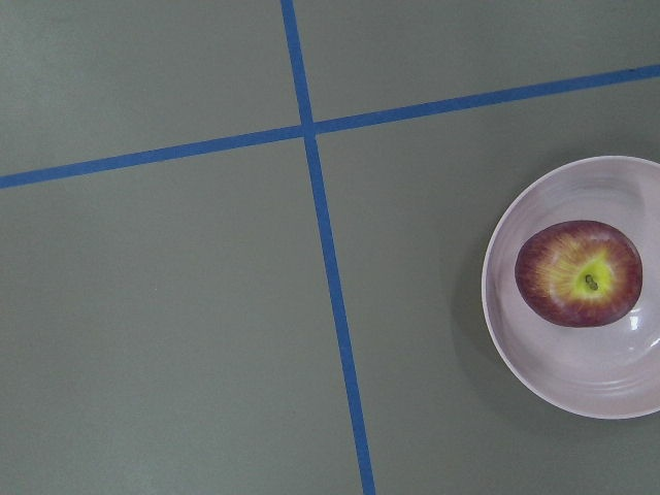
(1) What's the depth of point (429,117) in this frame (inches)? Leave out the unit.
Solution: 15.4
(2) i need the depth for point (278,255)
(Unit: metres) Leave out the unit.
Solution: 0.397
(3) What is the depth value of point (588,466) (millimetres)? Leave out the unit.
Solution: 391
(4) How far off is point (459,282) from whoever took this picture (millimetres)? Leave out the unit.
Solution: 393
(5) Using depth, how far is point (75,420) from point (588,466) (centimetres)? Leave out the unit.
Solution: 42.8
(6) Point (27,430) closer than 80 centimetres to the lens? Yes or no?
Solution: yes
